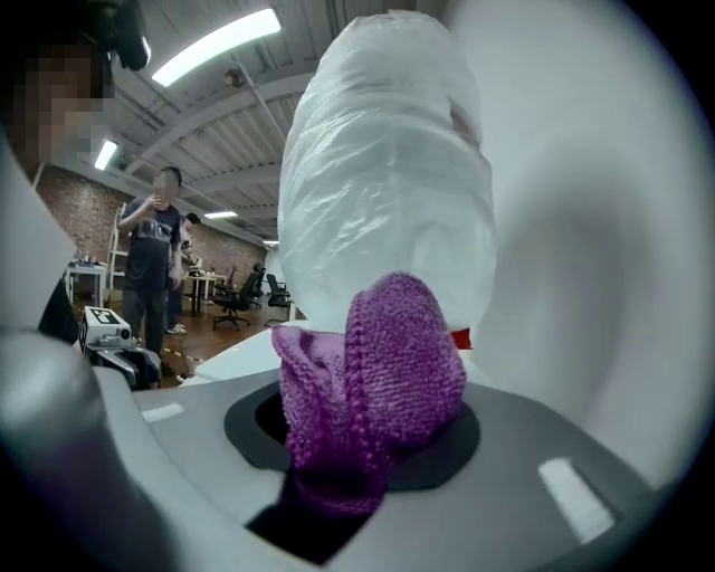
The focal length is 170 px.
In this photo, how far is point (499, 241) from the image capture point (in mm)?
300

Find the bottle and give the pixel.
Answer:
(385, 180)

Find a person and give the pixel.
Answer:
(151, 263)

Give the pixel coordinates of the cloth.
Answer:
(380, 370)
